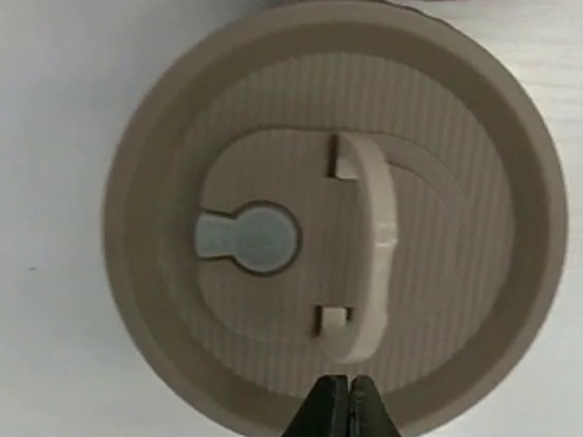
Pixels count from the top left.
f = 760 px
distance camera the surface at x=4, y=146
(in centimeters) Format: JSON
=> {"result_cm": 24.3}
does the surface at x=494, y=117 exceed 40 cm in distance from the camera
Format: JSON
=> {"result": false}
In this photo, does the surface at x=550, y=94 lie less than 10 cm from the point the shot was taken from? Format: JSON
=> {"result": false}
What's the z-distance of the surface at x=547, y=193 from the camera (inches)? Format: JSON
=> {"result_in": 7.3}
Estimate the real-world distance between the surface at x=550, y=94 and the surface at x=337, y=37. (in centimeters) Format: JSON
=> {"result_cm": 9.4}
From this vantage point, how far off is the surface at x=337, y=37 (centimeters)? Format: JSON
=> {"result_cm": 17.8}
